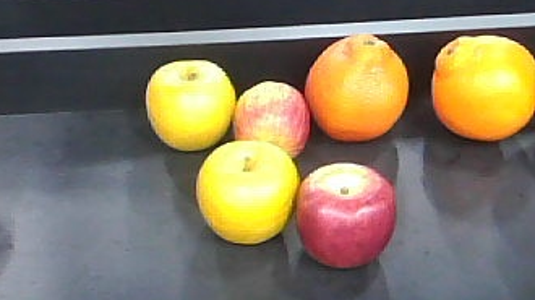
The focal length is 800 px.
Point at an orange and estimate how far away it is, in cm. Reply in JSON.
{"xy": [355, 91], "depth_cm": 69.4}
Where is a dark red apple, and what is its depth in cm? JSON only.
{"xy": [344, 200], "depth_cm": 59.2}
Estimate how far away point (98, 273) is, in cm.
62.5
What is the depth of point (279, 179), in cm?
61.6
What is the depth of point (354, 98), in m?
0.696
